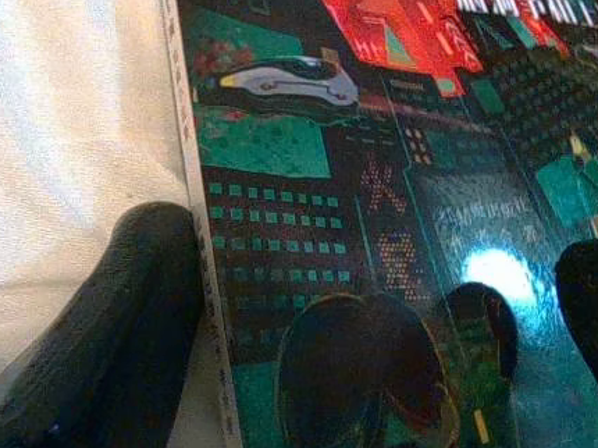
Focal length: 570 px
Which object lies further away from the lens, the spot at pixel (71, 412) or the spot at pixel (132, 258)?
the spot at pixel (132, 258)

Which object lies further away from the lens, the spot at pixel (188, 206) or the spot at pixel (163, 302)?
the spot at pixel (188, 206)

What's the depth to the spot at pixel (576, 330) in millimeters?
about 100 millimeters

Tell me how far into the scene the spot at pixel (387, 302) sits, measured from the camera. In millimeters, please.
about 100 millimeters

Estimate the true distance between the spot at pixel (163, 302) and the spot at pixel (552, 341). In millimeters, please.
about 77 millimeters

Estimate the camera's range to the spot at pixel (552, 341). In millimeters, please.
about 111 millimeters

